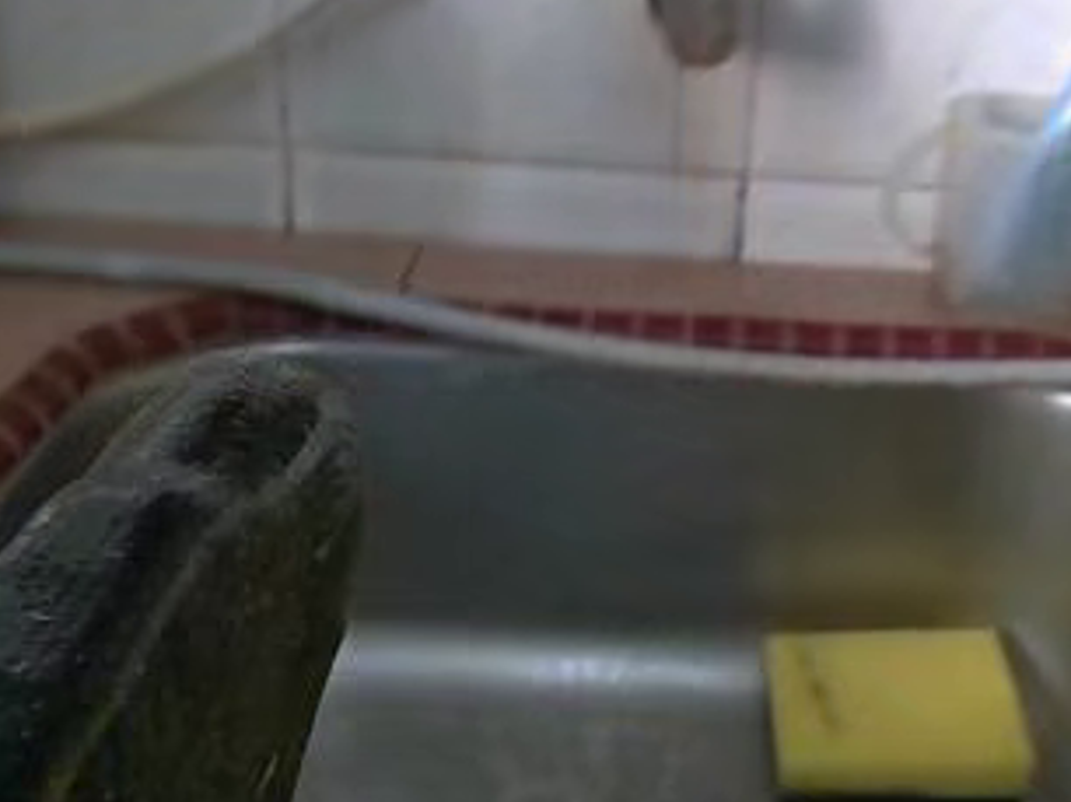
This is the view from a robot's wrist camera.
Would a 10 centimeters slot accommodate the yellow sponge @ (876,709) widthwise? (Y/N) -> Y
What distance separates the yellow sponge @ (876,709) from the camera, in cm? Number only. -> 53.2
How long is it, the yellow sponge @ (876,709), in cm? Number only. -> 9.4
